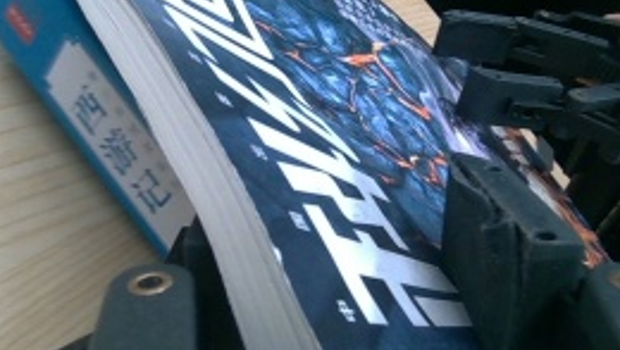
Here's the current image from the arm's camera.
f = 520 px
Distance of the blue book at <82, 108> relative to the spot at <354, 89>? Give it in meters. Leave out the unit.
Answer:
0.080
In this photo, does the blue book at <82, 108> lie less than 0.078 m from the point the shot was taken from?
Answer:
no
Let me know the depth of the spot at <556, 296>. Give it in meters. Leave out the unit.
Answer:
0.076
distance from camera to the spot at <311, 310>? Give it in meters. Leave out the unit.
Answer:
0.067
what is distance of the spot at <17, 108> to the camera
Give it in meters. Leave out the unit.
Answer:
0.151
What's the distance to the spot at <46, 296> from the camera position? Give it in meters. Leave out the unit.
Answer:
0.128
